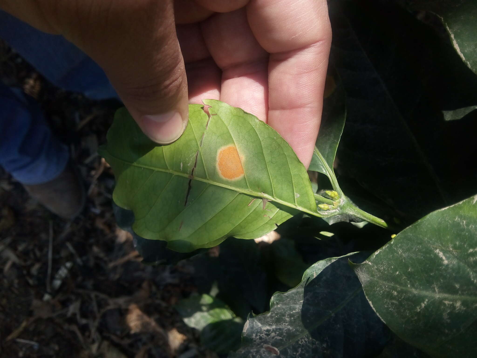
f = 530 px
Prompt: I need the width of the gray shoe at column 61, row 194. Round it.
Response: The physical width of the gray shoe at column 61, row 194 comes out to 11cm.

Prompt: distance from camera to the gray shoe at column 61, row 194? Round it.
Response: The gray shoe at column 61, row 194 is at a depth of 96cm.

Prompt: How big is the twig on ground at column 50, row 259 along its longest side? Round it.
Response: The object referred to as the twig on ground at column 50, row 259 is roughly 13cm long.

Prompt: Straight-line distance, the gray shoe at column 61, row 194 to the twig on ground at column 50, row 259? Round it.
Response: Taking depth into account, the gray shoe at column 61, row 194 and the twig on ground at column 50, row 259 are 12cm apart.

